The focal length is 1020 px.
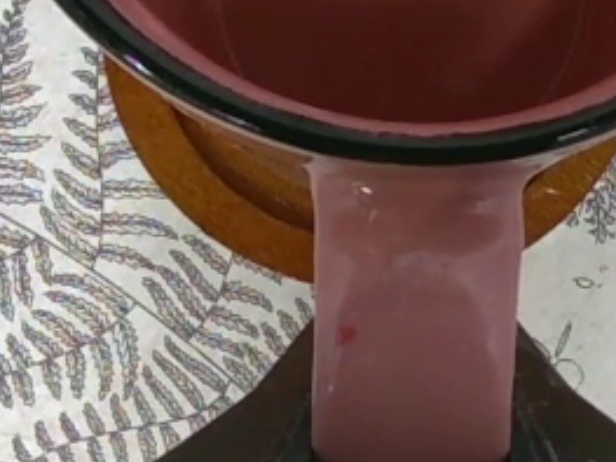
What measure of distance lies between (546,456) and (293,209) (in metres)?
0.116

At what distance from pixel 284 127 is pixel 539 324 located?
13.6cm

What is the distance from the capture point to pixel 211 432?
0.325 feet

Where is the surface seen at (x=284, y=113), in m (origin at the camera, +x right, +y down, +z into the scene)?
(-0.002, -0.010, 0.084)

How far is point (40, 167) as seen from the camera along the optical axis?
0.706ft

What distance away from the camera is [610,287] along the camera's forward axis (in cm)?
20.7

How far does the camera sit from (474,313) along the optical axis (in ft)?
0.338

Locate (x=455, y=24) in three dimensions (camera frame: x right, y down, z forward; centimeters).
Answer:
(2.1, -2.9, 14.2)

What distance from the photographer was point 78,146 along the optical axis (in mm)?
215

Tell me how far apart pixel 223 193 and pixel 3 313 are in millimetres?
53

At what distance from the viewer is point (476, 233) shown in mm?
102

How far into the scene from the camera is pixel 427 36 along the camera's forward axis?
0.142 meters

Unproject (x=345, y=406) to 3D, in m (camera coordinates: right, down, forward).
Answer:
(0.004, 0.018, 0.106)

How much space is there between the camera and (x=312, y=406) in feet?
0.339

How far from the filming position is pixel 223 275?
212 millimetres
